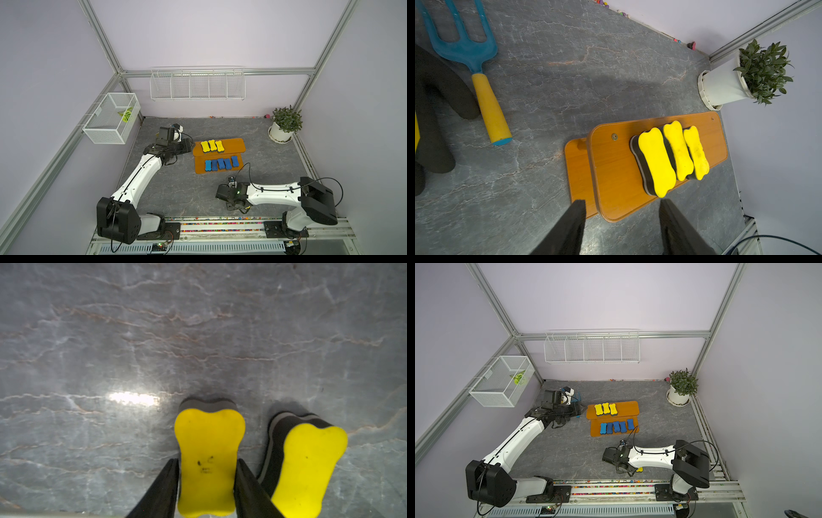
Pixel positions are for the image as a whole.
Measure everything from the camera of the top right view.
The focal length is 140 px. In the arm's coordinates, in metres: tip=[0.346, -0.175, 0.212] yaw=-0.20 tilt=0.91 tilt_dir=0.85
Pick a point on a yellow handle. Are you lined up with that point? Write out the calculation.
Yellow handle: at (491, 107)
Spot straight below the gripper: (561, 184)
Error right in the image ~ -0.111 m
Error up in the image ~ 0.104 m
Image right, in the arm's axes = (cos(yaw), sin(yaw)) = (cos(-0.20), sin(-0.20)) = (0.980, -0.199)
Image up, in the arm's axes = (-sin(yaw), cos(yaw)) = (0.199, 0.980)
Move = error right * image right + error up * image up = -0.111 * (0.980, -0.199) + 0.104 * (0.199, 0.980) = (-0.088, 0.124) m
Goal = tip + move = (0.346, -0.175) + (-0.088, 0.124) = (0.258, -0.051) m
Distance to move = sqrt((-0.088)**2 + 0.124**2) = 0.152 m
Lined up (within 0.02 m)? 0.152 >= 0.02, so no
